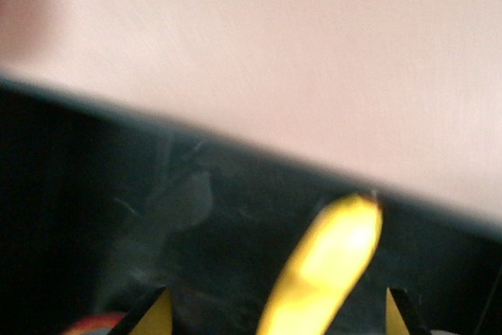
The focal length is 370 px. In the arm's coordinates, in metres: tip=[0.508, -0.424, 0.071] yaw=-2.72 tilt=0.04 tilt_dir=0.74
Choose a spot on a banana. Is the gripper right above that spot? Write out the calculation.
Banana: pixel (313, 298)
Spot straight below the gripper: (286, 270)
Offset right in the image ~ 0.014 m
Offset up in the image ~ -0.012 m
Image right, in the arm's axes = (cos(yaw), sin(yaw)) = (cos(-2.72), sin(-2.72)) = (-0.912, -0.409)
Image up, in the arm's axes = (-sin(yaw), cos(yaw)) = (0.409, -0.912)
Move = offset right * image right + offset up * image up = 0.014 * (-0.912, -0.409) + (-0.012) * (0.409, -0.912) = (-0.018, 0.005) m
New position = tip + move = (0.508, -0.424) + (-0.018, 0.005) = (0.490, -0.419) m
Length of the move = sqrt((-0.018)**2 + 0.005**2) = 0.019 m
Lined up (within 0.02 m)? 0.019 < 0.02, so yes
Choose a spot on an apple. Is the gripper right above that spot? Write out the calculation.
Apple: pixel (90, 329)
Spot straight below the gripper: (286, 270)
Offset right in the image ~ -0.115 m
Offset up in the image ~ -0.033 m
Image right, in the arm's axes = (cos(yaw), sin(yaw)) = (cos(-2.72), sin(-2.72)) = (-0.912, -0.409)
Image up, in the arm's axes = (-sin(yaw), cos(yaw)) = (0.409, -0.912)
Move = offset right * image right + offset up * image up = -0.115 * (-0.912, -0.409) + (-0.033) * (0.409, -0.912) = (0.091, 0.077) m
New position = tip + move = (0.508, -0.424) + (0.091, 0.077) = (0.599, -0.347) m
Length of the move = sqrt(0.091**2 + 0.077**2) = 0.119 m
Lined up (within 0.02 m)? 0.119 >= 0.02, so no
